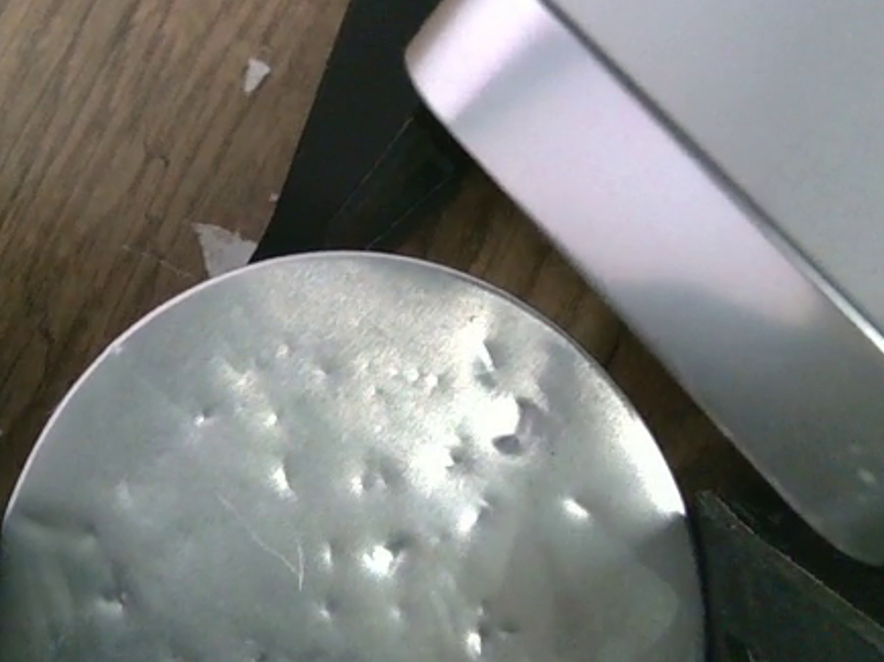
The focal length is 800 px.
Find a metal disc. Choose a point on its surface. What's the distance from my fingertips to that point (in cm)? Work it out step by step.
Where the fingertips would meet: pixel (339, 554), depth ~ 9.5 cm
Metal disc: pixel (341, 502), depth ~ 9.2 cm
Ahead = object depth - fingertip depth = 9.2 - 9.5 = -0.3 cm
Right of the fingertips ~ 0.0 cm
Down from the fingertips ~ -0.7 cm
Straight-line distance = sqrt(ahead**2 + right**2 + down**2) = sqrt((-0.3)**2 + 0.0**2 + (-0.7)**2) = 0.8 cm
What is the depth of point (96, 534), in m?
0.093
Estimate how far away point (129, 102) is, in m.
0.176
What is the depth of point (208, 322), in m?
0.098
